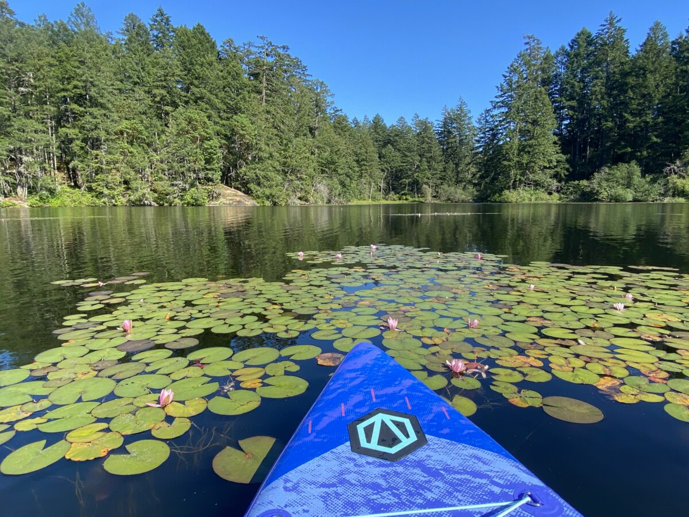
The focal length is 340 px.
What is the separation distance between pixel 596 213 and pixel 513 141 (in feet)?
78.7

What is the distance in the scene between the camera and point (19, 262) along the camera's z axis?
283 inches

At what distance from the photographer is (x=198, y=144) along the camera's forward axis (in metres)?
31.1

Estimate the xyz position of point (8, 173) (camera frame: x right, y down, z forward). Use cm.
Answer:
(-2650, -672, 2706)

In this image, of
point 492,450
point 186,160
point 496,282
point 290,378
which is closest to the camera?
point 492,450

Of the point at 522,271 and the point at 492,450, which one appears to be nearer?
the point at 492,450

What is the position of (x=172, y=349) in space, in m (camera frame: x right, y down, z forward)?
(-1.63, 0.86, 3.26)

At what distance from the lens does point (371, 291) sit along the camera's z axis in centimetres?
522

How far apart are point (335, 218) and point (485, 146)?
3950 cm

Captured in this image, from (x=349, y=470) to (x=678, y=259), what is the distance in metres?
9.14

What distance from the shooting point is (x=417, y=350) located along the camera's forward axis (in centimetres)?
319

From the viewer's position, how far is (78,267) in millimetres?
6922

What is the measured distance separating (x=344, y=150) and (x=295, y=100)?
8840 mm

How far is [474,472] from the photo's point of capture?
1.44 m

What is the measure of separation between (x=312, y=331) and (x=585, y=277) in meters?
4.94

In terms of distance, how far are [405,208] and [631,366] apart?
3290cm

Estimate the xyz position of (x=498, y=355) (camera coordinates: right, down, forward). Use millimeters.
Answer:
(1383, 868, 3080)

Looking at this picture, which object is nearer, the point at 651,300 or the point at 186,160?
the point at 651,300

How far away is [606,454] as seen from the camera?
6.44ft

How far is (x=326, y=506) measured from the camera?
1.29 metres

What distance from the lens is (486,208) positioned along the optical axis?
31.5 meters

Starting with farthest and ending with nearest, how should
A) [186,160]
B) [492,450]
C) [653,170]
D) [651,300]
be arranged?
[653,170] → [186,160] → [651,300] → [492,450]

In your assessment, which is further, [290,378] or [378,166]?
[378,166]
